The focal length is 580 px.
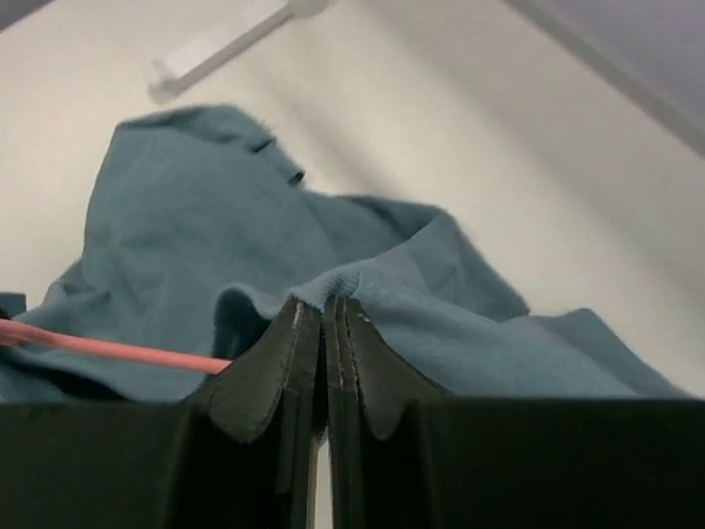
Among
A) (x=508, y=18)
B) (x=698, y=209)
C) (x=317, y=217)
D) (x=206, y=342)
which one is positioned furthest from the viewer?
(x=508, y=18)

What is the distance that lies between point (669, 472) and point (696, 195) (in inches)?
22.78

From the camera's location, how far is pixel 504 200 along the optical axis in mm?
519

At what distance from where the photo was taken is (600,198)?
1.715 ft

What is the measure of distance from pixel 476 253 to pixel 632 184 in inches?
6.51

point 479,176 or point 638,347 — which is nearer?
point 638,347

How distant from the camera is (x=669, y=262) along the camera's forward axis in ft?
1.652

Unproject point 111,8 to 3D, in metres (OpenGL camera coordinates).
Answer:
(-0.259, 0.275, -0.587)

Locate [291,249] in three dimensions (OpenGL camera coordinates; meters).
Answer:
(-0.050, 0.013, -0.470)

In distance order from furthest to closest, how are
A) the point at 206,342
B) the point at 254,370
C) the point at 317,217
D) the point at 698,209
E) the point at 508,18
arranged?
1. the point at 508,18
2. the point at 698,209
3. the point at 317,217
4. the point at 206,342
5. the point at 254,370

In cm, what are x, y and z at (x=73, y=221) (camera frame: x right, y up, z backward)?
(-25.1, 3.8, -50.3)

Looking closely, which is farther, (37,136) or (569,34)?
(569,34)

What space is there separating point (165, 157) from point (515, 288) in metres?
0.317

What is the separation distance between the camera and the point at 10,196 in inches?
20.06

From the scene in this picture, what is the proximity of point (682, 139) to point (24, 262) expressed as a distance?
0.614 m

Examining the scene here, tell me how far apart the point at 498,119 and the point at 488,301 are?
186 millimetres

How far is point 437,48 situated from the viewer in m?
0.575

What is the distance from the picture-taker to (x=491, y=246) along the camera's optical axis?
1.653 feet

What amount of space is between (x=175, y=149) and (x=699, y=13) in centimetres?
46.0

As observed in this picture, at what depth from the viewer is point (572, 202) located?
520 millimetres

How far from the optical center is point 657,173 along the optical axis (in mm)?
532

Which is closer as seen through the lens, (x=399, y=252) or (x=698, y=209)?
(x=399, y=252)

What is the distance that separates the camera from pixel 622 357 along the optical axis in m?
0.457
